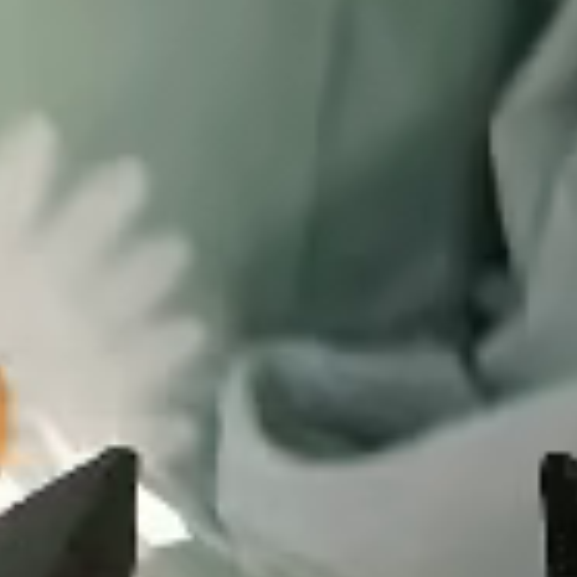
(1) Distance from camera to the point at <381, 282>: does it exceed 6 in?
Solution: yes
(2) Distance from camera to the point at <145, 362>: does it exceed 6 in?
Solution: yes
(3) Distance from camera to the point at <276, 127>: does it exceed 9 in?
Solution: yes
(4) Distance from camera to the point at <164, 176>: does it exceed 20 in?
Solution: no
